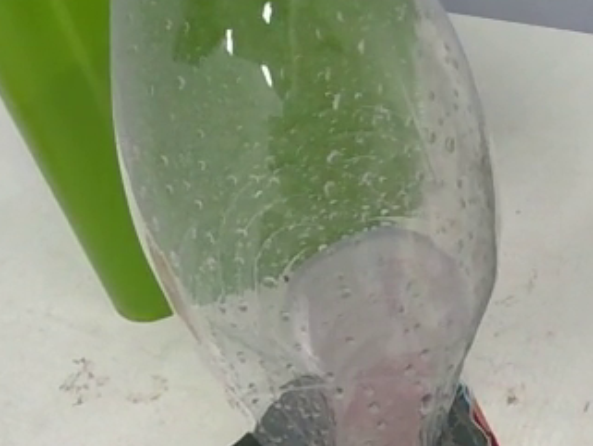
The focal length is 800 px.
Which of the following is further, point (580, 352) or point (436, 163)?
point (580, 352)

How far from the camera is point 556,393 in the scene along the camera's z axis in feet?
1.448

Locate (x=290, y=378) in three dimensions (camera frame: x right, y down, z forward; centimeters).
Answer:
(-0.1, 1.8, 9.3)

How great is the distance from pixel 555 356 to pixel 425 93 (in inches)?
16.00

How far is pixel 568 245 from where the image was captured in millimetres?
533

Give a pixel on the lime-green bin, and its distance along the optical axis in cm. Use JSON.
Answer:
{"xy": [65, 134], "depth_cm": 44.2}

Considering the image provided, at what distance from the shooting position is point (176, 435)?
0.466 m

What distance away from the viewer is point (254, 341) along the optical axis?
0.094 meters

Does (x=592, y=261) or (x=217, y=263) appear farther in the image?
(x=592, y=261)

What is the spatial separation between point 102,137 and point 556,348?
28.5 cm

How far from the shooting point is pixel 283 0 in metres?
0.087

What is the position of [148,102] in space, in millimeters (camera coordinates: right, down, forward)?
(-16, -13, 92)

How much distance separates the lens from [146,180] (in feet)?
0.313

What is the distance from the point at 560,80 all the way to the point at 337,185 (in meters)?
0.655

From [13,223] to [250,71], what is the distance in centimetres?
60.0

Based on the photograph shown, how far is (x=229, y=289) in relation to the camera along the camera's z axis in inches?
3.67

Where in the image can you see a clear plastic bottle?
(305, 187)

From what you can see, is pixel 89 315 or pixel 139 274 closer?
pixel 139 274

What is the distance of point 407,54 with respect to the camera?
9.1 centimetres
